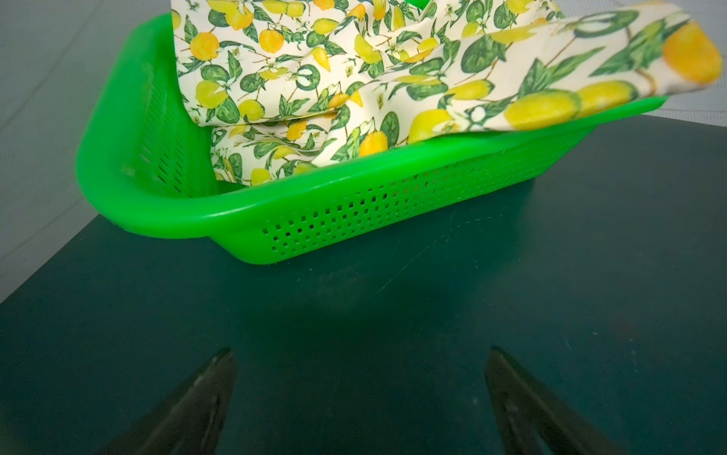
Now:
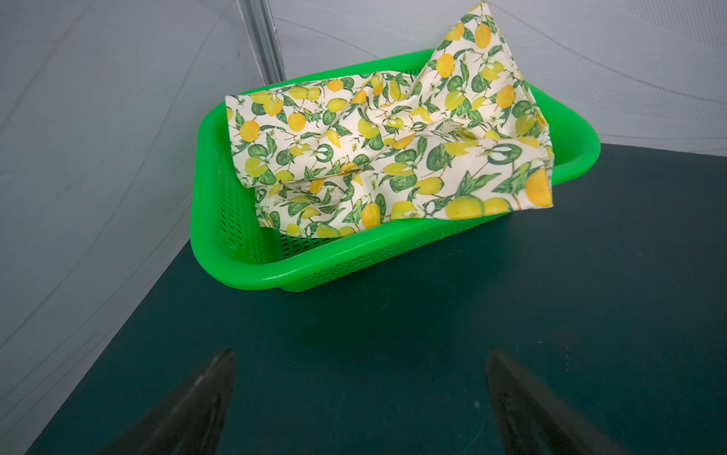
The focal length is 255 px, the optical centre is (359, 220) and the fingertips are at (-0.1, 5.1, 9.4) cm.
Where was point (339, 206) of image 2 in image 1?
[328, 136]
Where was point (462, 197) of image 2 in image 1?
[531, 95]
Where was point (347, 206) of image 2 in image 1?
[340, 136]
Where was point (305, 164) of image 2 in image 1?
[281, 91]
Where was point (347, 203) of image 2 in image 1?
[339, 132]
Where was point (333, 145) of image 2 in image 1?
[320, 66]
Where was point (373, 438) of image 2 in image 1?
out of view
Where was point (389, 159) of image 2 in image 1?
[401, 72]
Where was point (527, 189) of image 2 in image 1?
[668, 55]
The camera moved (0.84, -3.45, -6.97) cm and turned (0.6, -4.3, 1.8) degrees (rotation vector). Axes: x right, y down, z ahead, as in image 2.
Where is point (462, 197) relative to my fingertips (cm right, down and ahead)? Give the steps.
Match in image 1: (531, 95)
Lens distortion: small
With the camera's turn undone = (531, 95) rotated by (-0.6, 4.3, -1.8) degrees = (555, 86)
Parallax in y = 86 - 197 = -111 px
Pixels from centre = 86 - 220 = -134 px
Depth = (focal length * move down - pixels from centre * move ahead) / parallax = (255 * (-3.45) - (-134) * (-6.97)) / (-111) = (-879.75 - 933.98) / (-111) = -1813.73 / (-111) = 16.3 cm
Right of the camera = (x - centre x) * depth / focal length = (462 - 359) * 16.3 / 255 = 6.6 cm
Down from the camera = (y - centre y) * depth / focal length = (197 - 220) * 16.3 / 255 = -1.5 cm
From the fingertips = (right, down, depth) - fingertips = (6.6, -1.5, 16.3) - (-0.1, 5.1, 9.4) = (6.7, -6.6, 6.9) cm
Between the fingers? no
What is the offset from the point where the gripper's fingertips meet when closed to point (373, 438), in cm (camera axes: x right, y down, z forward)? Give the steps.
Match in image 1: out of view, so can't triangulate
Depth by eye ≈ 18.9 cm
Right of the camera ≈ 1.1 cm
Down from the camera ≈ 15.1 cm
From the fingertips = (right, down, depth) - fingertips = (1.1, 15.1, 18.9) - (-0.1, 5.1, 9.4) = (1.2, 10.0, 9.5) cm
Between the fingers? no
